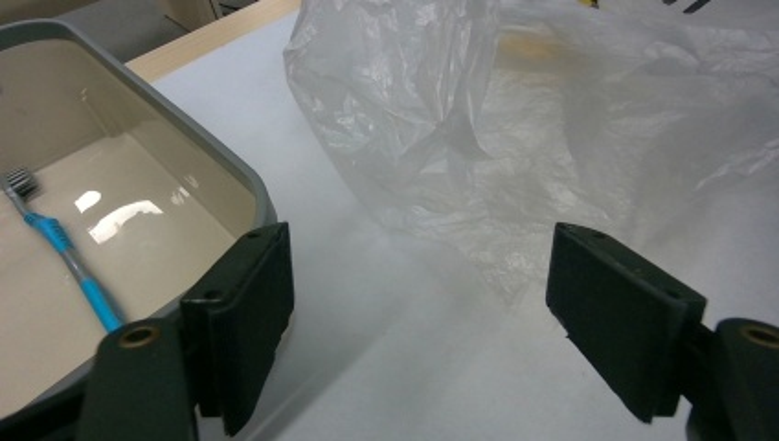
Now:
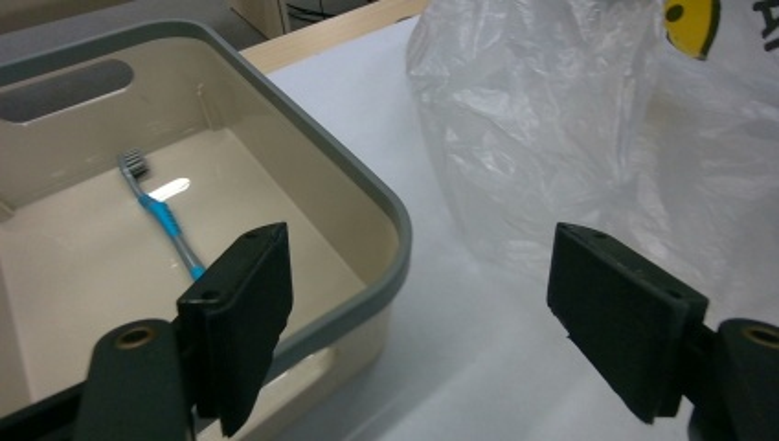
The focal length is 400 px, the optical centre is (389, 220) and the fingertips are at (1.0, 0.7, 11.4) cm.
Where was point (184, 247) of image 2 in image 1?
[74, 260]
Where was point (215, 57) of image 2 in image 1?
[89, 59]
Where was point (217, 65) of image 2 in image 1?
[93, 67]
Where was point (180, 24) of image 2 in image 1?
[42, 25]
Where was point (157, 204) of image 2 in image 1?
[44, 221]
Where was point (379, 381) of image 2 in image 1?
[290, 366]
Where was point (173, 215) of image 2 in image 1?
[64, 230]
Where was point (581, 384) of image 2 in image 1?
[492, 342]
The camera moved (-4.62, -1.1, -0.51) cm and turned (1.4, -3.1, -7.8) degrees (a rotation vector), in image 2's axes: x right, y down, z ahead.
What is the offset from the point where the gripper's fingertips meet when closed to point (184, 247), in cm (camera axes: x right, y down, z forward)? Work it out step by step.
Same point in image 1: (74, 260)
Lens distortion: small
Corrected for the turn = (74, 260) rotated by (-1.4, 3.1, 7.8) degrees = (104, 228)
Disparity in x = 104 − 184 = -80 px
Pixels from centre = 104 − 389 = -285 px
Depth = (focal length × move right − pixels from centre × move ahead) ÷ disparity = (400 × (-4.62) − (-285) × (-0.51)) ÷ (-80) = (-1848 − 145.35) ÷ (-80) = -1993.35 ÷ (-80) = 24.9 cm
Right of the camera = (x − centre x) × depth ÷ focal length = (184 − 389) × 24.9 ÷ 400 = -12.8 cm
Down from the camera = (y − centre y) × depth ÷ focal length = (247 − 220) × 24.9 ÷ 400 = 1.7 cm
From the fingertips = (right, down, depth) − fingertips = (-12.8, 1.7, 24.9) − (1.0, 0.7, 11.4) = (-13.8, 1.0, 13.5) cm
Between the fingers? no
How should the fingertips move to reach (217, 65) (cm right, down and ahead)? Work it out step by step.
Same point in image 1: (93, 67)
Lens distortion: small
Corrected for the turn = (93, 67) rotated by (-1.4, 3.1, 7.8) degrees = (149, 48)
Disparity in x = 149 − 217 = -68 px
Pixels from centre = 149 − 389 = -240 px
Depth = (focal length × move right − pixels from centre × move ahead) ÷ disparity = (400 × (-4.62) − (-240) × (-0.51)) ÷ (-68) = (-1848 − 122.4) ÷ (-68) = -1970.4 ÷ (-68) = 29.0 cm
Right of the camera ≈ -12.5 cm
Down from the camera ≈ -11.4 cm
From the fingertips = (right, down, depth) − fingertips = (-12.5, -11.4, 29.0) − (1.0, 0.7, 11.4) = (-13.5, -12.1, 17.6) cm
Between the fingers? no
